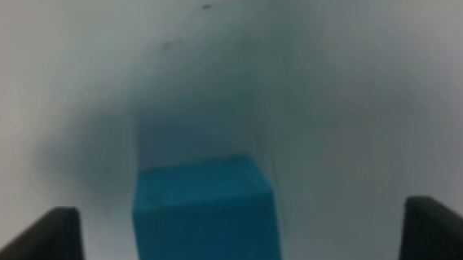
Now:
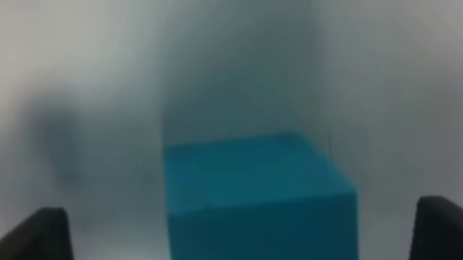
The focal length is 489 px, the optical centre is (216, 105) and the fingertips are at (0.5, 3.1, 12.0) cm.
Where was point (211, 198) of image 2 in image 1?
[167, 201]
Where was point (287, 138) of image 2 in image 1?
[238, 161]
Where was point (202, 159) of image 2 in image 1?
[167, 177]
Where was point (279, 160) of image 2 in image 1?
[225, 176]
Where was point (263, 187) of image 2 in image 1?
[207, 193]
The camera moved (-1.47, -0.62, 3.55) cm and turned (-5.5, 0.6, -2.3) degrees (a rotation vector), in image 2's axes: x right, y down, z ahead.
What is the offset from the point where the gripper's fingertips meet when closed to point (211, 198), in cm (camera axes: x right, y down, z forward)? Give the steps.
Match in image 1: (167, 201)
Lens distortion: small
Without the rotation = (167, 201) rotated by (5.5, -0.6, 2.3) degrees = (160, 151)
Parallax in x = 160 - 211 = -51 px
Pixels from centre = 160 - 216 = -56 px
Depth = (focal length * move right - pixels from centre * move ahead) / parallax = (489 * (-1.47) - (-56) * 3.55) / (-51) = (-718.83 - (-198.8)) / (-51) = -520.03 / (-51) = 10.2 cm
Right of the camera = (x - centre x) * depth / focal length = (211 - 216) * 10.2 / 489 = -0.1 cm
Down from the camera = (y - centre y) * depth / focal length = (198 - 105) * 10.2 / 489 = 1.9 cm
Offset = (right, down, depth) - fingertips = (-0.1, 1.9, 10.2) - (0.5, 3.1, 12.0) = (-0.6, -1.2, -1.8) cm
If I closed now, would that point be between the fingertips? maybe
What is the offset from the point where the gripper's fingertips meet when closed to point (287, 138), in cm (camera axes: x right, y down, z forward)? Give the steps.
Match in image 1: (238, 161)
Lens distortion: small
Without the rotation = (238, 161) rotated by (5.5, -0.6, 2.3) degrees = (231, 115)
Parallax in x = 231 - 287 = -56 px
Pixels from centre = 231 - 216 = 15 px
Depth = (focal length * move right - pixels from centre * move ahead) / parallax = (489 * (-1.47) - 15 * 3.55) / (-56) = (-718.83 - 53.25) / (-56) = -772.08 / (-56) = 13.8 cm
Right of the camera = (x - centre x) * depth / focal length = (287 - 216) * 13.8 / 489 = 2.0 cm
Down from the camera = (y - centre y) * depth / focal length = (138 - 105) * 13.8 / 489 = 0.9 cm
Offset = (right, down, depth) - fingertips = (2.0, 0.9, 13.8) - (0.5, 3.1, 12.0) = (1.5, -2.2, 1.8) cm
If I closed now, would that point be between the fingertips? no
